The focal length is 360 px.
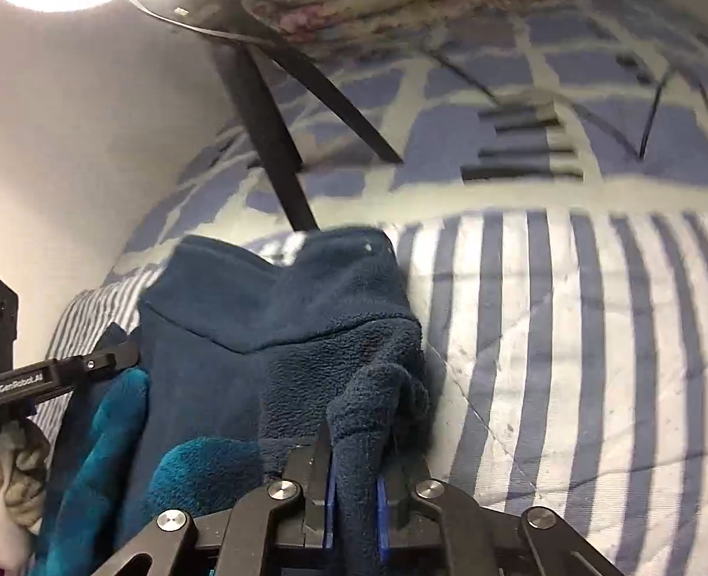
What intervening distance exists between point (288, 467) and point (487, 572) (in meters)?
0.053

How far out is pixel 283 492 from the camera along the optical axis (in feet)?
0.222

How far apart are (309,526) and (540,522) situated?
4.8 cm

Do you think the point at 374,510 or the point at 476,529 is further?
the point at 374,510

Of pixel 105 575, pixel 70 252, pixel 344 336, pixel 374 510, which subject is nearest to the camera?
pixel 105 575

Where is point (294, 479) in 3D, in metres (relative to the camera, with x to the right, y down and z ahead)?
(-0.014, 0.044, 0.075)

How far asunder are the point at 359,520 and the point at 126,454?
0.159 m

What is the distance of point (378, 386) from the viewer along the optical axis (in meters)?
0.098

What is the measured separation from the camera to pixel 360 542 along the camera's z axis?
0.240 feet

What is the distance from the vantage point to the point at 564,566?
0.141ft

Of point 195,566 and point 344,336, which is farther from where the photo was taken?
point 344,336

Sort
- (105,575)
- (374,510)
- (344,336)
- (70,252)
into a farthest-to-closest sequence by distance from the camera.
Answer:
(70,252)
(344,336)
(374,510)
(105,575)

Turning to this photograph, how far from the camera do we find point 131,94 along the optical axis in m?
0.535

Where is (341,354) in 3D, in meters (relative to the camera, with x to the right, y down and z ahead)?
(-0.004, 0.023, 0.126)

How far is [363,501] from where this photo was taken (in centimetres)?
7.7

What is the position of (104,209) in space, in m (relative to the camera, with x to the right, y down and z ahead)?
(-0.427, -0.152, 0.511)

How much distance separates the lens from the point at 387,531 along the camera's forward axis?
0.062m

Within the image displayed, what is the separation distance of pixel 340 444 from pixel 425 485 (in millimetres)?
25

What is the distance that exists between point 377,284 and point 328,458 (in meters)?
0.074

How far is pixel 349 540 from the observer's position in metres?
0.073

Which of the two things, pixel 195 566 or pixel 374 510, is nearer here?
pixel 195 566

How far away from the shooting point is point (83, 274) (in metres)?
0.475

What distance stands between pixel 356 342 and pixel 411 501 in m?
0.064
